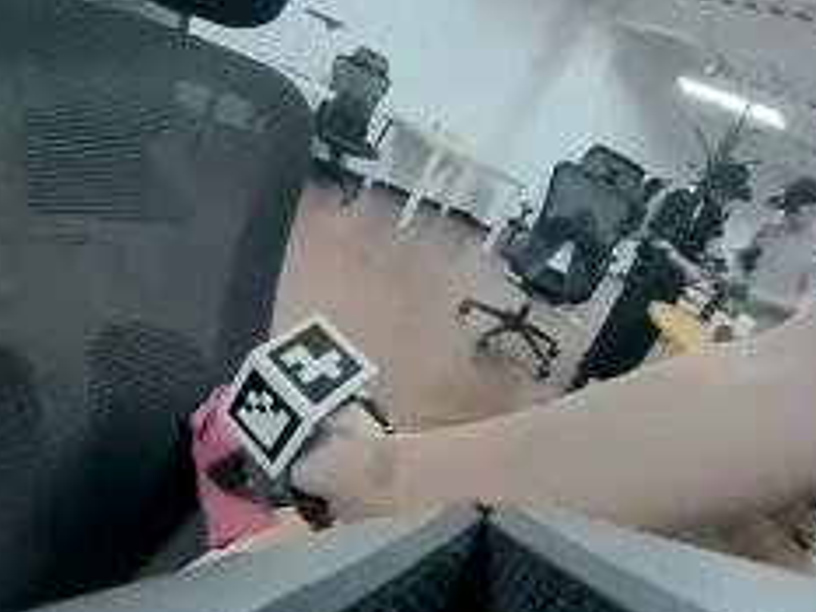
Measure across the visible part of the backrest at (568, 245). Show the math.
Actual size ≈ 58.5 cm
Opposite edges: (547, 287), (604, 178)
Size in the image = √((604 - 547)² + (287 - 178)²) = 123 px
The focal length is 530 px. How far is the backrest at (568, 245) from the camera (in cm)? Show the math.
Depth = focal length · actual size / size in the image = 530 · 58.5 / 123 = 252.1 cm
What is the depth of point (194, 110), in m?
0.367
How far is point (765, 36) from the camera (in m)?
3.521
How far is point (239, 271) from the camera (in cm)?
43.0
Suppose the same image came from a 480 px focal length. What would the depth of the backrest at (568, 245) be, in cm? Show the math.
Depth = focal length · actual size / size in the image = 480 · 58.5 / 123 = 228.3 cm
